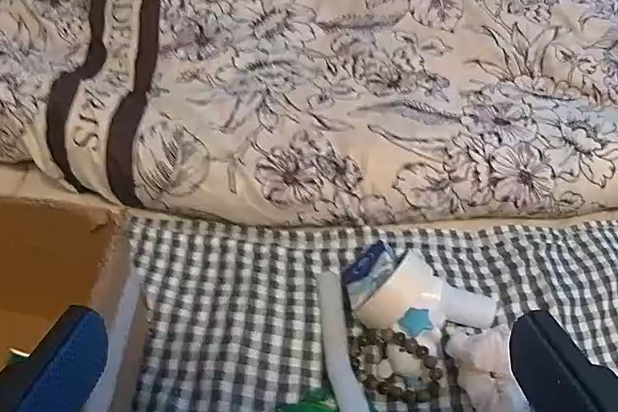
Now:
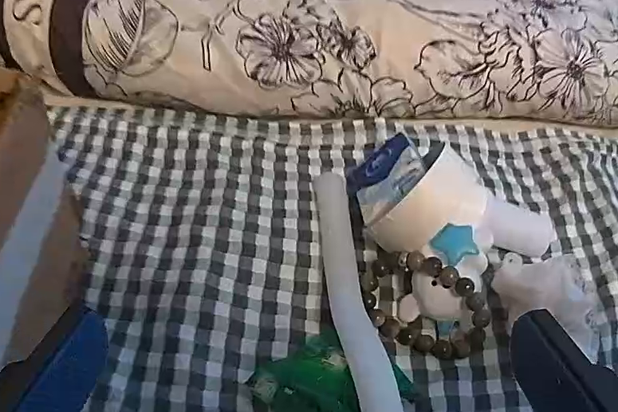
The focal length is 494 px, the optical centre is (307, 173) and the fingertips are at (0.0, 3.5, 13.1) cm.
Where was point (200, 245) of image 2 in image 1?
[233, 326]
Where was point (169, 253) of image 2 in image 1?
[210, 331]
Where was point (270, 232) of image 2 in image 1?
[284, 316]
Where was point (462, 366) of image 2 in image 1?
[423, 408]
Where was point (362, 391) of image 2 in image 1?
out of view
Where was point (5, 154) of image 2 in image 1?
[108, 276]
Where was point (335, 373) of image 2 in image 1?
[329, 411]
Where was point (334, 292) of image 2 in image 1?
[329, 355]
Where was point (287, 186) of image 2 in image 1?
[296, 281]
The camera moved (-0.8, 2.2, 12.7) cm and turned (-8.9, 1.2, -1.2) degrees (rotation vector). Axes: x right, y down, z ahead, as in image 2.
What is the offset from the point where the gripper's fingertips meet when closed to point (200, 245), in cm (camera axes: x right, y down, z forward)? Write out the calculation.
In image 1: (233, 326)
Lens distortion: too large to triangulate
Depth ≈ 32.0 cm
Right of the camera ≈ -7.1 cm
Down from the camera ≈ 4.8 cm
From the fingertips = (right, down, depth) - fingertips = (-7.1, 4.8, 32.0) - (0.0, 3.5, 13.1) = (-7.1, 1.3, 18.9) cm
If I closed now, would that point be between the fingertips? no
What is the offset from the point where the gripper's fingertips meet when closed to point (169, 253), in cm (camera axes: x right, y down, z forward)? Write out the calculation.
In image 1: (210, 331)
Lens distortion: small
With the camera's turn undone = (210, 331) rotated by (8.9, -1.2, 1.2) degrees = (200, 248)
Parallax in x = 200 - 169 = 31 px
Pixels from centre = 200 - 307 = -107 px
Depth = (focal length · move right - pixels from centre · move ahead) / parallax = (494 · (-0.8) - (-107) · 12.7) / 31 = (-395.2 - (-1358.9)) / 31 = 963.7 / 31 = 31.1 cm
Right of the camera ≈ -9.0 cm
Down from the camera ≈ 5.3 cm
From the fingertips = (right, down, depth) - fingertips = (-9.0, 5.3, 31.1) - (0.0, 3.5, 13.1) = (-9.0, 1.8, 18.0) cm
If I closed now, would that point be between the fingertips? no
